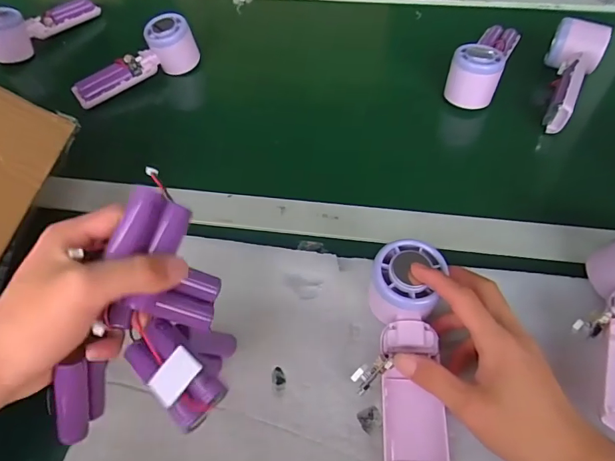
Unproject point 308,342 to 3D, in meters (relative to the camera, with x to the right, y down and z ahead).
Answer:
(0.001, 0.092, 0.364)

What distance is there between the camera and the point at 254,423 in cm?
32.5

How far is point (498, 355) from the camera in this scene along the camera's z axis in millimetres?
278

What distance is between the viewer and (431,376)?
11.62 inches

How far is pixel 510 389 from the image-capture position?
272mm

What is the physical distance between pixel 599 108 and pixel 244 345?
68.2 centimetres

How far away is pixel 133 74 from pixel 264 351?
400 mm

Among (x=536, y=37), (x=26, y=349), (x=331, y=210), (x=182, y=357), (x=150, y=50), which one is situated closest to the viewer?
(x=26, y=349)

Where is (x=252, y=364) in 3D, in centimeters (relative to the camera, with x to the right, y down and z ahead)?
(-4.3, 10.7, 35.4)

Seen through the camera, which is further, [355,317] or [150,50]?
[150,50]

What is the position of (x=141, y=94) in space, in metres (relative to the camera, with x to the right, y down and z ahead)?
(-0.221, -0.181, 0.592)

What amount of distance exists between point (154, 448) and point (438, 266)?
0.245 meters

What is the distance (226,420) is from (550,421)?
21.5 centimetres

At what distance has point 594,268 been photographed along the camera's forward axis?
1.203 feet

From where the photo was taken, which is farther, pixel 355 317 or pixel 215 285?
pixel 355 317

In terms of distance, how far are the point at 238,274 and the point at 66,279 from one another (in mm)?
182

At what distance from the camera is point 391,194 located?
1.836 ft

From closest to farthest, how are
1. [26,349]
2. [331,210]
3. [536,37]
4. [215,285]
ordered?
[26,349] < [215,285] < [331,210] < [536,37]

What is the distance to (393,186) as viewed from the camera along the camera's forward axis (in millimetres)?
559

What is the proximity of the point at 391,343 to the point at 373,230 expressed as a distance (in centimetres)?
12.5

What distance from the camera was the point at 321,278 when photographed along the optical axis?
391 millimetres

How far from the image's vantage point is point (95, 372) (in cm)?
28.0
